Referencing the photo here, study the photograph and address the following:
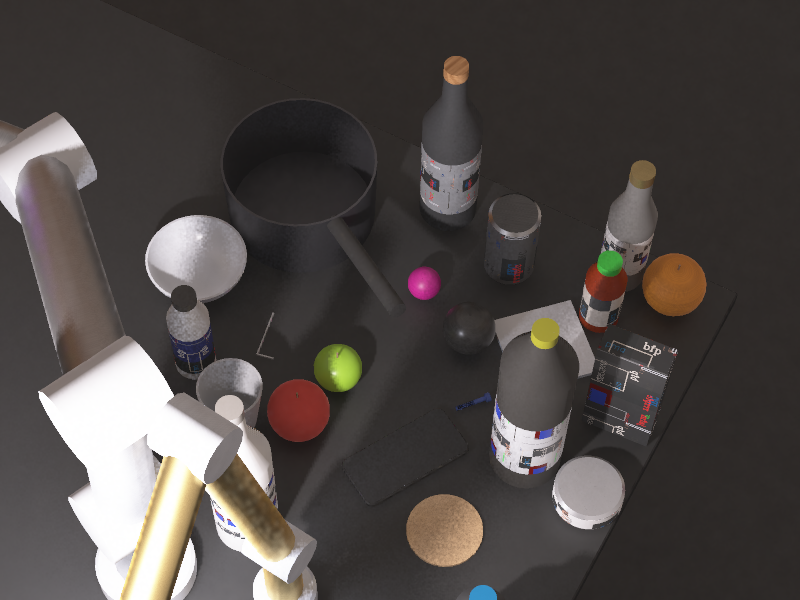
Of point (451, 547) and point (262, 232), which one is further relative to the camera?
point (262, 232)

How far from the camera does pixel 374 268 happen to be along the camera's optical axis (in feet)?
6.899

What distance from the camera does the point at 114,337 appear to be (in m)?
1.650

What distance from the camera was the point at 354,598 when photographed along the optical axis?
2.026m

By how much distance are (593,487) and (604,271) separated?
26.3cm

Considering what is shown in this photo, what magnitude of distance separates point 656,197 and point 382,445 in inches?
58.32

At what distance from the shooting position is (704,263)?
11.053ft

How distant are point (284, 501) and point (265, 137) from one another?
0.507 metres

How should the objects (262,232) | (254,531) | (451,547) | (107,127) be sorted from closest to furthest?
(254,531) → (451,547) → (262,232) → (107,127)

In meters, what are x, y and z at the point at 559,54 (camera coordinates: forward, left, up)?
(3.630, -0.335, 0.515)

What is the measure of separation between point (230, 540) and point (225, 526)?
1.47 inches

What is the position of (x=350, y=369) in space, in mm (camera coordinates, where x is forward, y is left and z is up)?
(2126, 61, -85)

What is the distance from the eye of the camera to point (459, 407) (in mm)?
2147

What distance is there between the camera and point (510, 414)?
195.7 centimetres

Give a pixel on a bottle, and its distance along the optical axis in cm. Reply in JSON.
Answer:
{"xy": [603, 292], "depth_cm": 213.2}

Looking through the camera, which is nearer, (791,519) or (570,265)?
(570,265)

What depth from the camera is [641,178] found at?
2.055 metres

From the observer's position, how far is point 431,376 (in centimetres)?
217.8
